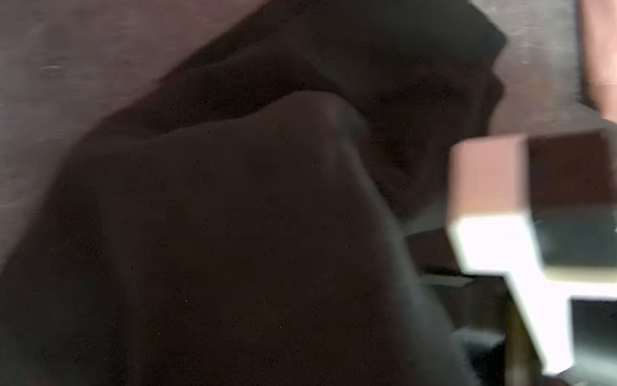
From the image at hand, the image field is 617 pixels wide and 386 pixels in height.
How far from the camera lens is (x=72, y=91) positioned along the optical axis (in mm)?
247

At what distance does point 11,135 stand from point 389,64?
247mm

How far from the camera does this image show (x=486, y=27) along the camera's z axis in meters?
0.412

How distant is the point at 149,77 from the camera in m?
0.269

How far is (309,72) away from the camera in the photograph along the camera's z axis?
30.4cm

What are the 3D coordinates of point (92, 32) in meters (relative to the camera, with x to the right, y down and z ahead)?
(-0.118, -0.082, 0.251)

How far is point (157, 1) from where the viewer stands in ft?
0.886

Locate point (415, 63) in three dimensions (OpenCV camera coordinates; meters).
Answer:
(0.082, -0.094, 0.364)

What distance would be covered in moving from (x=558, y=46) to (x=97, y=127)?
1.559ft

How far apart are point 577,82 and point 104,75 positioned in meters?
0.497

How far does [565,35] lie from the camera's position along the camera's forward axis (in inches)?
20.40

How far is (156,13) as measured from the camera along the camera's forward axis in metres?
0.270

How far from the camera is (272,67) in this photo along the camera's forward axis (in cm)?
29.2

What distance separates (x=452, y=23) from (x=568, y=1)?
0.773 ft

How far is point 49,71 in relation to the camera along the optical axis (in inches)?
9.46

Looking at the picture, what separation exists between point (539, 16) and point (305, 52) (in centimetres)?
31.9

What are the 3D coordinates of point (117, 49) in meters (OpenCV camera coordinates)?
(-0.107, -0.075, 0.258)
